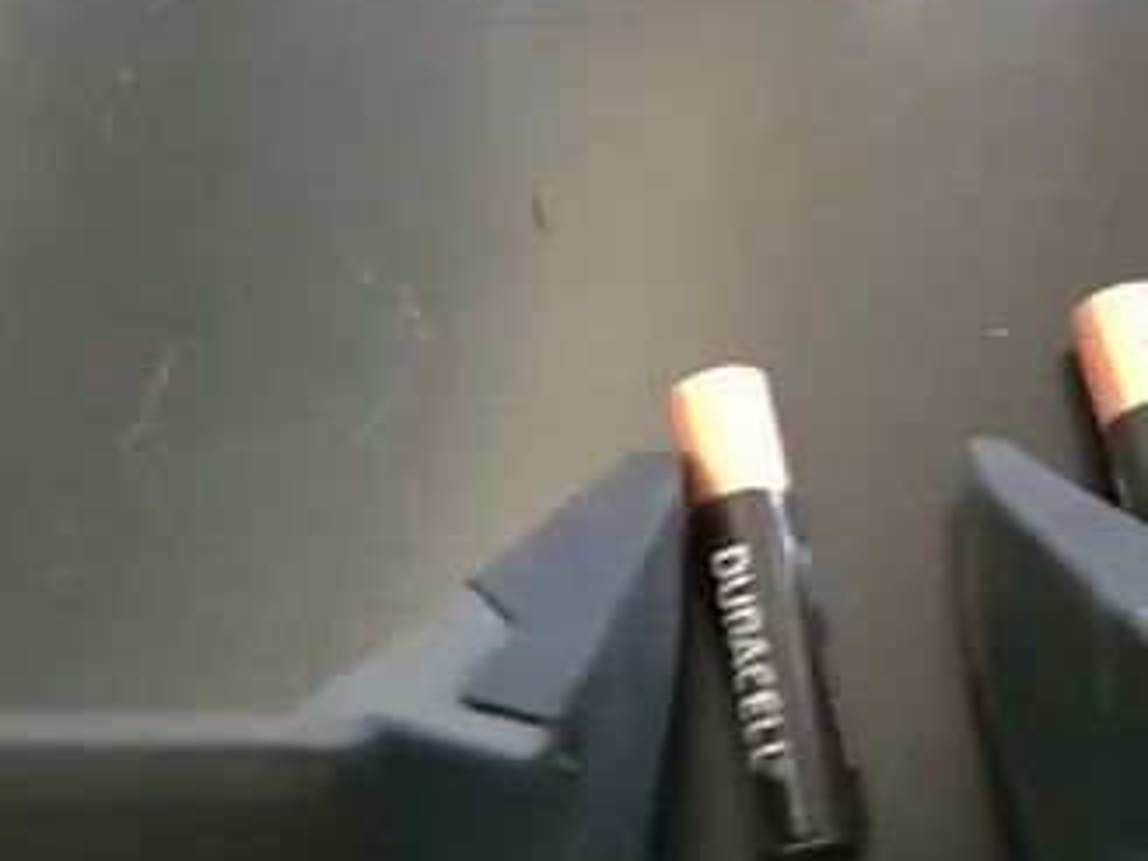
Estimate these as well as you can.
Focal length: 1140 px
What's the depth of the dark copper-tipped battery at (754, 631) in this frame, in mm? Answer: 86
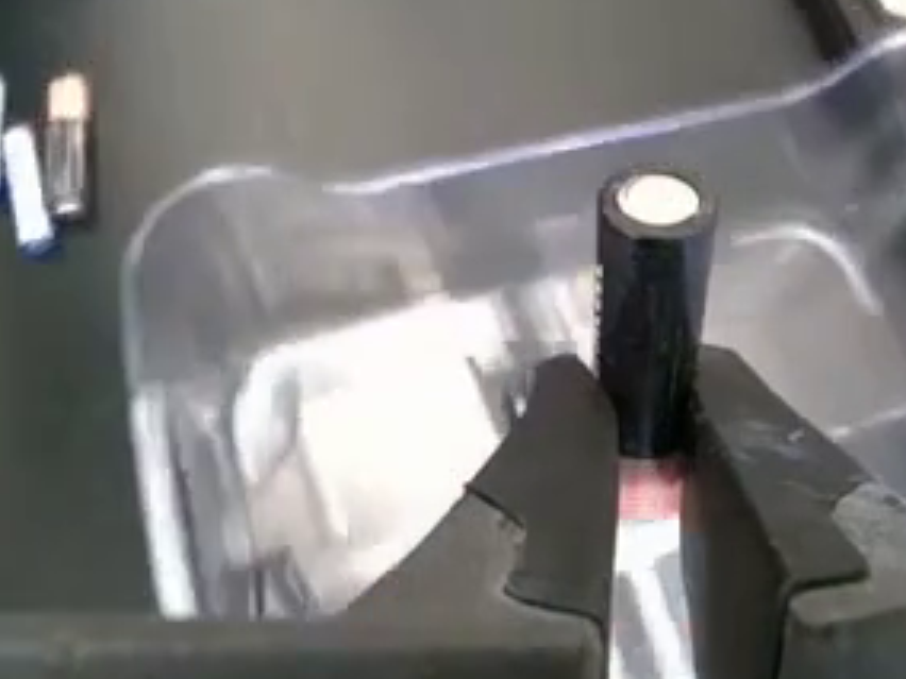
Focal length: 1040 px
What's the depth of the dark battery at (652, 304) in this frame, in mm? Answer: 91
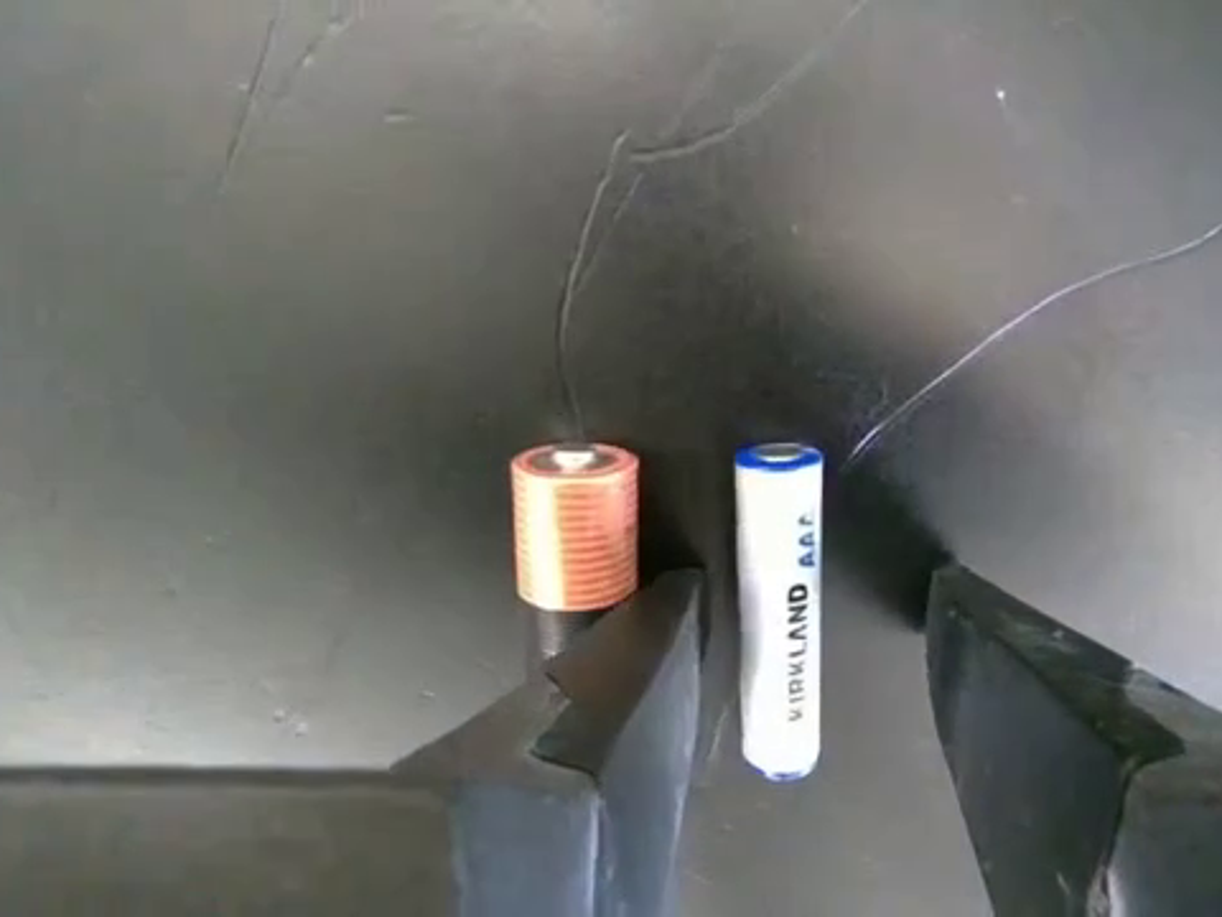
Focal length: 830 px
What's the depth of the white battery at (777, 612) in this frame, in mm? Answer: 94
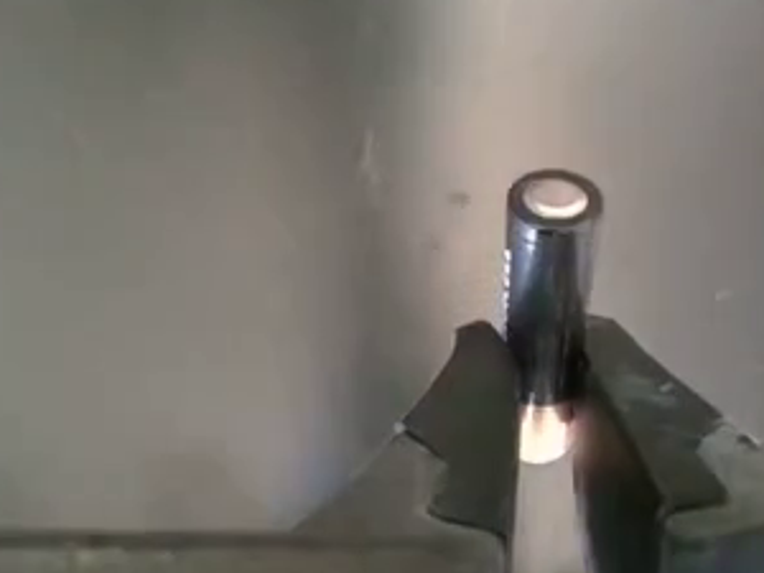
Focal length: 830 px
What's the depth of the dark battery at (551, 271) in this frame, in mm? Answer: 90
